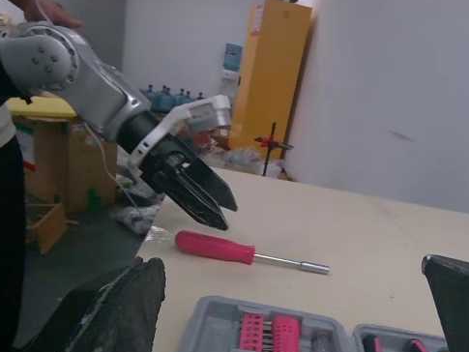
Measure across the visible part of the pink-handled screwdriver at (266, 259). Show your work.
Real size ~ 17.1 cm
Endpoints: (175, 239), (328, 273)
Size in the image = sqrt((328 - 175)**2 + (273 - 239)**2) = 157 px
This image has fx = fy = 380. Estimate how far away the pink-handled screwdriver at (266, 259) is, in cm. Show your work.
Depth = focal length * real size / size in the image = 380 * 17.1 / 157 = 41.4 cm
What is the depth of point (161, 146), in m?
0.37
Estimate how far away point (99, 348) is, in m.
0.06
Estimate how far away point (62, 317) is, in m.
0.06
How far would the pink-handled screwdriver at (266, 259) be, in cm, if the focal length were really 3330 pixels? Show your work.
Depth = focal length * real size / size in the image = 3330 * 17.1 / 157 = 362.7 cm
